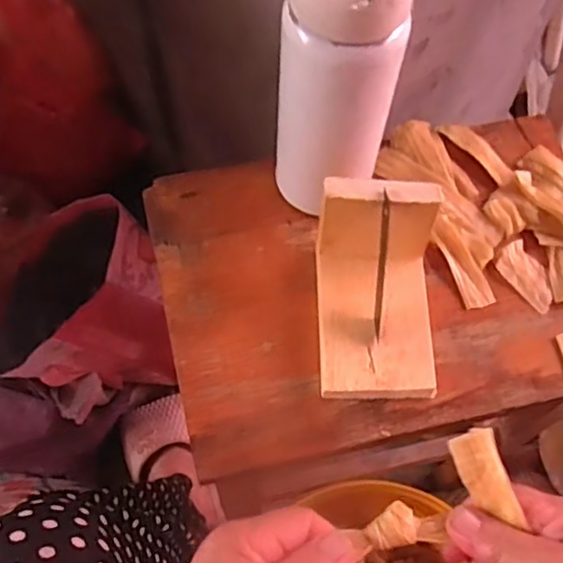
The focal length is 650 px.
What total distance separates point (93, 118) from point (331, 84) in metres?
0.529

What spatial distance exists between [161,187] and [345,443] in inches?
9.29

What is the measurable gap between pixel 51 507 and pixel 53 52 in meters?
0.591

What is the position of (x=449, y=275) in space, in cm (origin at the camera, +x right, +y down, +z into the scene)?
(12.5, -0.2, 47.7)

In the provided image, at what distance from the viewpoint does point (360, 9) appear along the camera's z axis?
0.346 metres

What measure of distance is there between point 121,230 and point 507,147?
36.7 centimetres

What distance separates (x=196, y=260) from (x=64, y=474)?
41.3 centimetres

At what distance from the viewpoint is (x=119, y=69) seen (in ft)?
2.620

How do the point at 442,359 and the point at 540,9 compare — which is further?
the point at 540,9

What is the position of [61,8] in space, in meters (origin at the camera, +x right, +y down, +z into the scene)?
(-0.258, -0.315, 0.811)

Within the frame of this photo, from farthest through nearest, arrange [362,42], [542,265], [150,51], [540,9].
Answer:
[150,51]
[540,9]
[542,265]
[362,42]

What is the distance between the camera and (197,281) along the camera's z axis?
1.543 ft

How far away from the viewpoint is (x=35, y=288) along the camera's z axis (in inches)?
27.50

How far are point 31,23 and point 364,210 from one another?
0.571 m

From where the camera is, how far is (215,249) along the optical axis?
48.4 cm

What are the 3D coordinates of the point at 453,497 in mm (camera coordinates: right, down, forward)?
(217, 274, 785)

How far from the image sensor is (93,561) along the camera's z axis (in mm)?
361

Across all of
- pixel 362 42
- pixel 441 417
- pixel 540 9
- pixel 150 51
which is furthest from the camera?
pixel 150 51

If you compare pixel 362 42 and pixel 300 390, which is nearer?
pixel 362 42

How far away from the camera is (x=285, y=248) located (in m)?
0.486

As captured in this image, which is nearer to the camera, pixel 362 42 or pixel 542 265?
pixel 362 42

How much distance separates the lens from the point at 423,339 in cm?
43.9

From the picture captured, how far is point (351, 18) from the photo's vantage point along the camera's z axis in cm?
35.1
